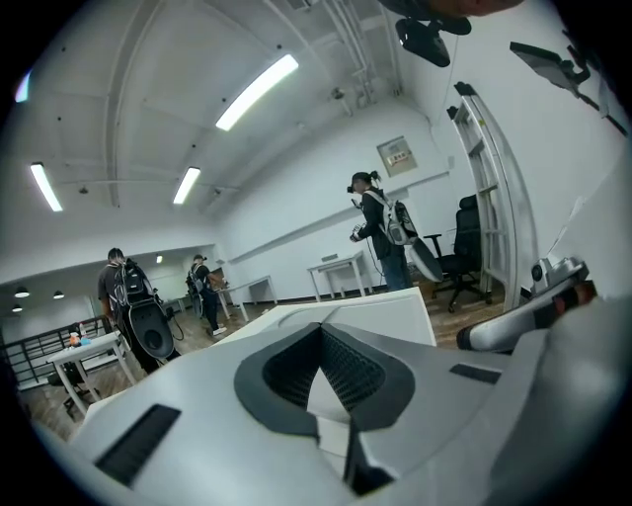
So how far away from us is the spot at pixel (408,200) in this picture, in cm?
about 201.4 cm
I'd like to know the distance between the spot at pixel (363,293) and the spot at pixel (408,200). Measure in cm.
about 155.0 cm
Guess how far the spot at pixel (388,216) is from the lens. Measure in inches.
about 44.8 in
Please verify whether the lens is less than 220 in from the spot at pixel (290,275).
yes
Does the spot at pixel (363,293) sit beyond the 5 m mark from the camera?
no
